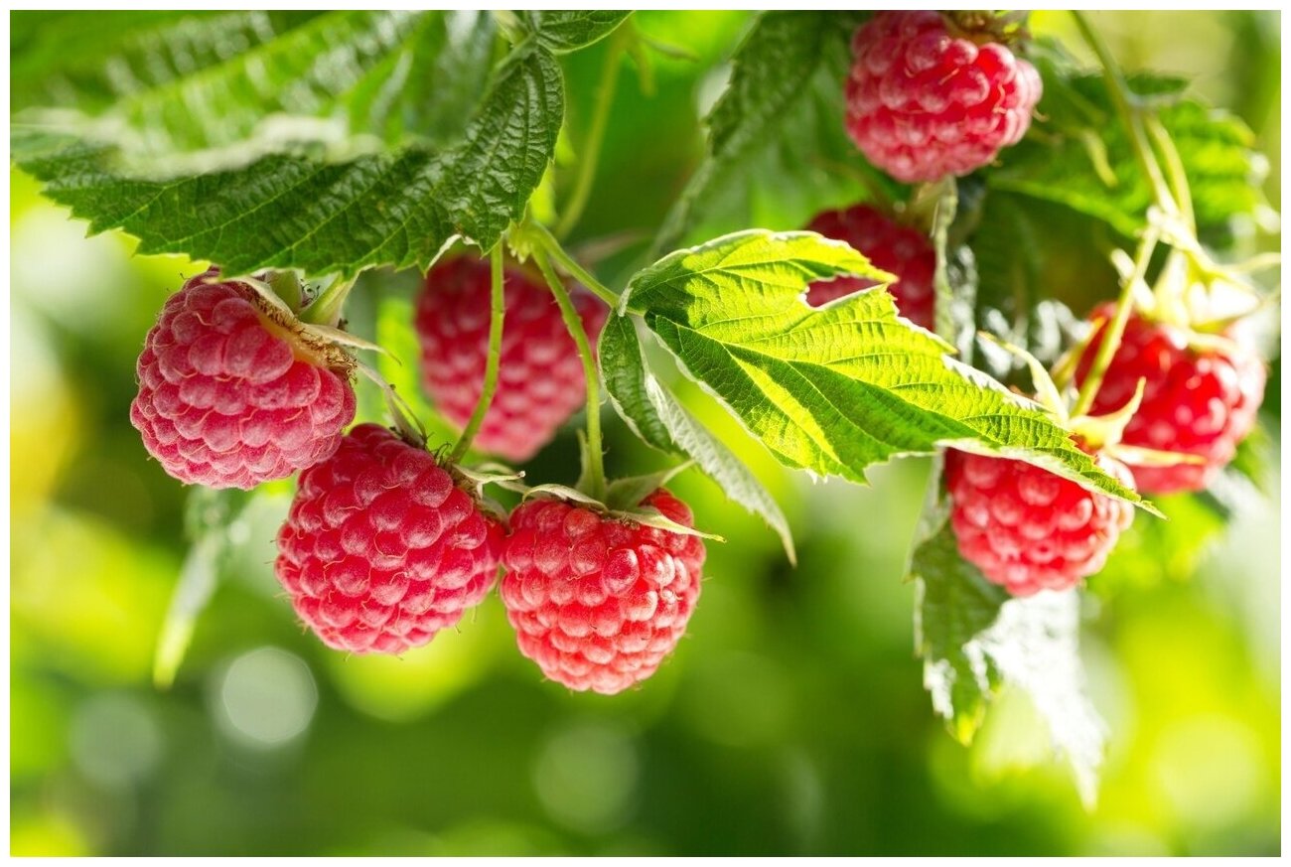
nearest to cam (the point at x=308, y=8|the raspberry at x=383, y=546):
The point at x=308, y=8
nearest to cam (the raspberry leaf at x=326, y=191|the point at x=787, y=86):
The raspberry leaf at x=326, y=191
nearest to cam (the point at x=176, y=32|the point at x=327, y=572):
The point at x=176, y=32
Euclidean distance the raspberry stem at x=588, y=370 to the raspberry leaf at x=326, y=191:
3.1 cm
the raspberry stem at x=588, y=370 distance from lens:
18.9 cm
